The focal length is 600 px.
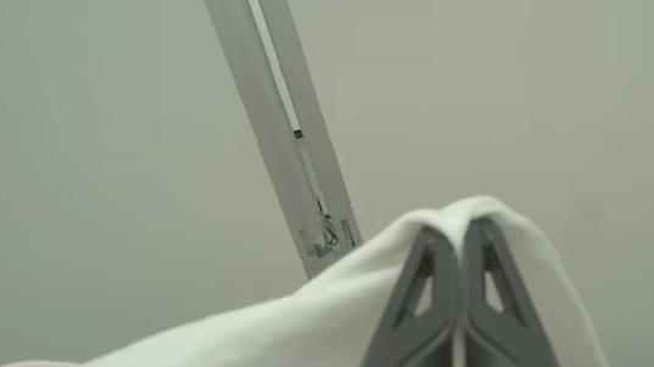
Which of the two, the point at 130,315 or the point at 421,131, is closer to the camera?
the point at 421,131

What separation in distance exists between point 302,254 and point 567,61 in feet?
1.22

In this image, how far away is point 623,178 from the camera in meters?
0.57

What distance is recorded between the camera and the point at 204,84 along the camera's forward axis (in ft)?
2.19

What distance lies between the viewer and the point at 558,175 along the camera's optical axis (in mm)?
594

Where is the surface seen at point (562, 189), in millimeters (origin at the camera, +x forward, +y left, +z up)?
(599, -247, -7)

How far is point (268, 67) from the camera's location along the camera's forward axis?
644mm

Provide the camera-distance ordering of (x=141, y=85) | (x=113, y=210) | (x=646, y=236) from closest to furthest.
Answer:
(x=646, y=236), (x=141, y=85), (x=113, y=210)

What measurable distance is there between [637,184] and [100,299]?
0.67 metres

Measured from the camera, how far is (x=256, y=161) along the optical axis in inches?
27.01

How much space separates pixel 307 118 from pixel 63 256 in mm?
379

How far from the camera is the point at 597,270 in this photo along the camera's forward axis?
62.2cm

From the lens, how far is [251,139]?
2.222 ft

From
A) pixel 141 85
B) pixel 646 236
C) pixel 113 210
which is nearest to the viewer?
pixel 646 236

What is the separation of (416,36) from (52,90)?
1.355 ft

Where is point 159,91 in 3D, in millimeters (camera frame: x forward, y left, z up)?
(685, 177, 99)

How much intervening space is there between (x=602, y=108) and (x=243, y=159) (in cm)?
38.8

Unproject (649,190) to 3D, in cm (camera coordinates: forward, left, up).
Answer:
(57.0, -33.1, -0.8)

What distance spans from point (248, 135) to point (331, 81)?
0.11 m

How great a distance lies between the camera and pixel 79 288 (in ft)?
2.70

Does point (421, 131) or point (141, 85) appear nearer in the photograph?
point (421, 131)

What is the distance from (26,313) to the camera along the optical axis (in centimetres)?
86.8

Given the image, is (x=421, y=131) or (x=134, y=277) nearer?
(x=421, y=131)
